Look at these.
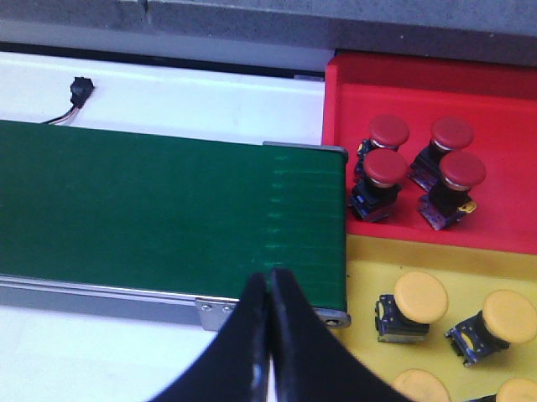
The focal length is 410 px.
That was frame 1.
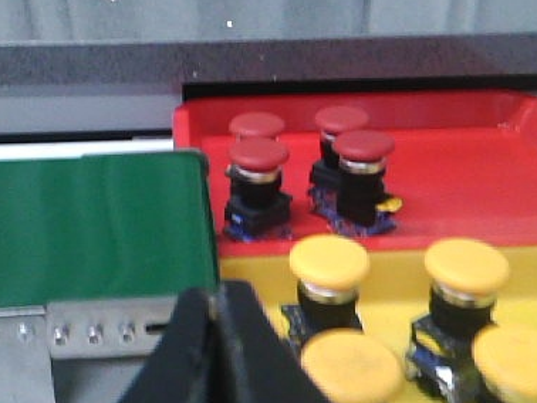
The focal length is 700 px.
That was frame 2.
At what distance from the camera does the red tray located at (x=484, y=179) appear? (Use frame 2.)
Looks like 56.4 cm.
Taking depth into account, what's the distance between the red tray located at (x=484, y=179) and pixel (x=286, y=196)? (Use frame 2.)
Looks like 19.3 cm.
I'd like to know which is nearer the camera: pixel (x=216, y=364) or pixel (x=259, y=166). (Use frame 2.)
The nearer one is pixel (x=216, y=364).
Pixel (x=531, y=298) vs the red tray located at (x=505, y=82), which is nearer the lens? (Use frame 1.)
Closer: pixel (x=531, y=298)
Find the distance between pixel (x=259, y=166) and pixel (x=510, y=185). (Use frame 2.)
It's about 23.8 cm.
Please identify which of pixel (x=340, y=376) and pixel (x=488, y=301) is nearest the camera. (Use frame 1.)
The closer one is pixel (x=340, y=376).
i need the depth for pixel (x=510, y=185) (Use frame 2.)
I'd say 55.8 cm.
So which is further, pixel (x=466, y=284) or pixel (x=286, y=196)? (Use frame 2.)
Pixel (x=286, y=196) is the more distant one.
